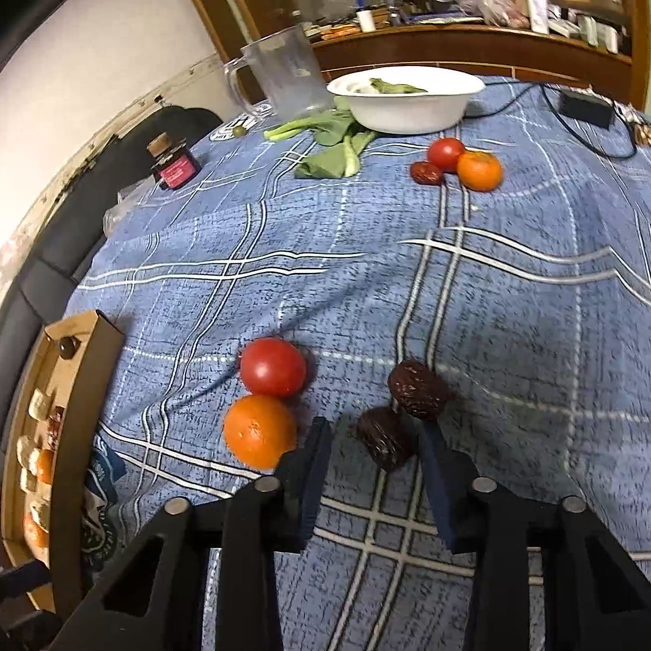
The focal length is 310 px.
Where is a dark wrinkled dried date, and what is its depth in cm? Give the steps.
Pixel: (380, 430)
Opposite edges: (367, 410), (402, 464)
Apparent size = √((402 − 367)² + (464 − 410)²) = 64 px
Physical size ≈ 2.6 cm
Depth = focal length × physical size ÷ apparent size = 310 × 2.6 ÷ 64 = 12.6 cm
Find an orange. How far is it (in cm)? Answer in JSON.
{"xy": [257, 425], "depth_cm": 11.7}
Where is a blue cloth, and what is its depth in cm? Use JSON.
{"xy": [608, 367], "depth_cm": 10.8}
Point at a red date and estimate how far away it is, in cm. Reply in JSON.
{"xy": [424, 173], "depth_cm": 19.5}
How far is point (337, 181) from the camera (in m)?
0.223
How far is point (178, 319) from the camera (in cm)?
19.9
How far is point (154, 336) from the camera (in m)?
0.198
